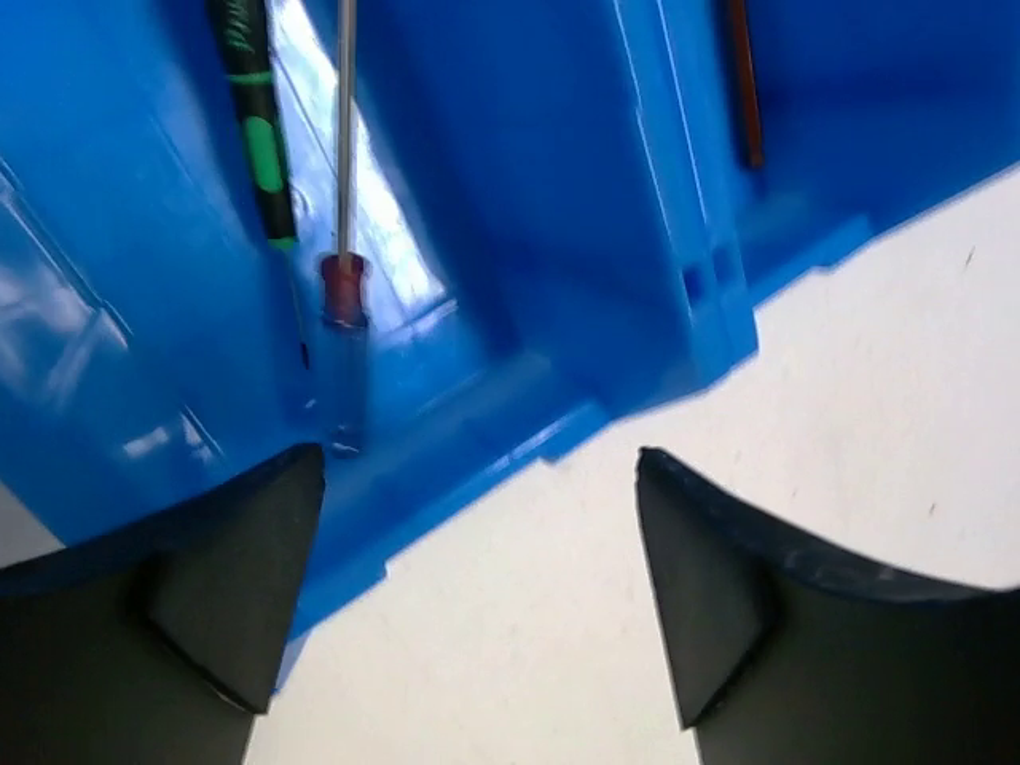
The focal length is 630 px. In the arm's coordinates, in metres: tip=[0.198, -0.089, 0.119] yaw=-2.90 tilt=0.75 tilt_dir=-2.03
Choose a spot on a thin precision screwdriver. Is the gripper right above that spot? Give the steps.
Thin precision screwdriver: pixel (343, 295)
Spot straight below the gripper: (340, 351)
Error right in the image ≈ 0.002 m
Error up in the image ≈ 0.021 m
Image right, in the arm's axes = (cos(yaw), sin(yaw)) = (cos(-2.90), sin(-2.90)) = (-0.971, -0.239)
Image up, in the arm's axes = (-sin(yaw), cos(yaw)) = (0.239, -0.971)
Move = error right × image right + error up × image up = 0.002 × (-0.971, -0.239) + 0.021 × (0.239, -0.971) = (0.003, -0.021) m
Goal = tip + move = (0.198, -0.089) + (0.003, -0.021) = (0.201, -0.110) m
Length of the move = √(0.003² + (-0.021)²) = 0.021 m
Lined up (within 0.02 m)? 0.021 ≥ 0.02, so no
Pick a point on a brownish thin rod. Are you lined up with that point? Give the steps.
Brownish thin rod: pixel (741, 88)
Spot straight below the gripper: (340, 351)
Error right in the image ≈ 0.191 m
Error up in the image ≈ 0.100 m
Image right, in the arm's axes = (cos(yaw), sin(yaw)) = (cos(-2.90), sin(-2.90)) = (-0.971, -0.239)
Image up, in the arm's axes = (-sin(yaw), cos(yaw)) = (0.239, -0.971)
Move = error right × image right + error up × image up = 0.191 × (-0.971, -0.239) + 0.100 × (0.239, -0.971) = (-0.162, -0.143) m
Goal = tip + move = (0.198, -0.089) + (-0.162, -0.143) = (0.036, -0.232) m
Length of the move = √((-0.162)² + (-0.143)²) = 0.216 m
Lined up (within 0.02 m)? 0.216 ≥ 0.02, so no
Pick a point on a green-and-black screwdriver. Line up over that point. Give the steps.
Green-and-black screwdriver: pixel (255, 120)
Spot straight below the gripper: (340, 351)
Error right in the image ≈ -0.024 m
Error up in the image ≈ 0.080 m
Image right, in the arm's axes = (cos(yaw), sin(yaw)) = (cos(-2.90), sin(-2.90)) = (-0.971, -0.239)
Image up, in the arm's axes = (-sin(yaw), cos(yaw)) = (0.239, -0.971)
Move = error right × image right + error up × image up = -0.024 × (-0.971, -0.239) + 0.080 × (0.239, -0.971) = (0.042, -0.072) m
Goal = tip + move = (0.198, -0.089) + (0.042, -0.072) = (0.240, -0.161) m
Length of the move = √(0.042² + (-0.072)²) = 0.083 m
Lined up before the move (within 0.02 m)? 0.083 ≥ 0.02, so no
